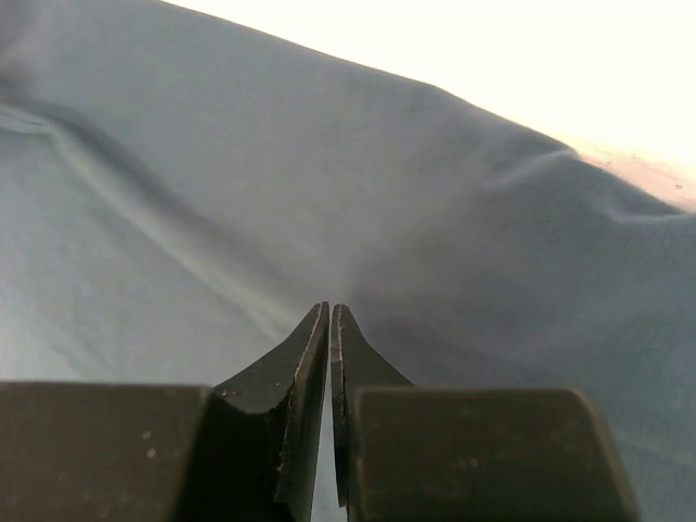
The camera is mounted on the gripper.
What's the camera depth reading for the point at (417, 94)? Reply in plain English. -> It's roughly 15.1 centimetres from the lens.
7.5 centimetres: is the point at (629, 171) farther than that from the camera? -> yes
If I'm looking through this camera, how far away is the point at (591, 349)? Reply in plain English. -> About 12.6 centimetres from the camera.
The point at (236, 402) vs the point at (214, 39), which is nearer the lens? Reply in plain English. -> The point at (236, 402) is closest.
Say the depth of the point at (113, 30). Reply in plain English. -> The depth is 23.6 centimetres.
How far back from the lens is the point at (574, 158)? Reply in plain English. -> The depth is 12.2 centimetres.
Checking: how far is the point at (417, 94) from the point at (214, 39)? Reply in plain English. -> My estimate is 10.9 centimetres.
